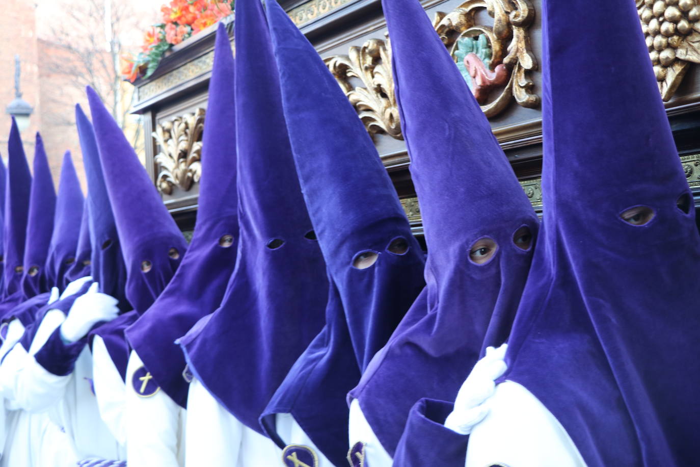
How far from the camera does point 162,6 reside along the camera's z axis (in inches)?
125

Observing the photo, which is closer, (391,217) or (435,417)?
(435,417)

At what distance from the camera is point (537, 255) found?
4.31 feet

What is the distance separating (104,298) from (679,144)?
1963 millimetres

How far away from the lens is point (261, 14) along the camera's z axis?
6.38 ft

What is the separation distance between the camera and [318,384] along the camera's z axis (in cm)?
162

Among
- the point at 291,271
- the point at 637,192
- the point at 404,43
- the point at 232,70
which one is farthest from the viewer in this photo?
the point at 232,70

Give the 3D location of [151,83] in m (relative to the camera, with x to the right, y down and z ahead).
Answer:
(-0.97, -0.73, 3.41)

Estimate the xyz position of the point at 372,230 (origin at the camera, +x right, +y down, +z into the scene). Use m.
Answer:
(0.05, -0.01, 1.57)

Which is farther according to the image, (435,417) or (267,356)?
(267,356)

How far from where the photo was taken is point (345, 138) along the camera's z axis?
164 cm

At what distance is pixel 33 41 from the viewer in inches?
431

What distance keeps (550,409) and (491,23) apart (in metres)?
1.22

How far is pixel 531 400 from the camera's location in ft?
3.75

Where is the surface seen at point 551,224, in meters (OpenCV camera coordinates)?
(0.37, -0.02, 1.27)

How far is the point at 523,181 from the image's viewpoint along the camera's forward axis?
1979 mm

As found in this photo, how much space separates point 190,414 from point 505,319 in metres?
1.04

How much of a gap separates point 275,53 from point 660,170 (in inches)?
37.6

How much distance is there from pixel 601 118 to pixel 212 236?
131 cm

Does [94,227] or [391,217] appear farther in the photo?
[94,227]

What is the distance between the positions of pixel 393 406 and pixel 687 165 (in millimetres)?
918

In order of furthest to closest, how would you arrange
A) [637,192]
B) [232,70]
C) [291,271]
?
[232,70] → [291,271] → [637,192]

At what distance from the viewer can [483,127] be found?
4.71ft
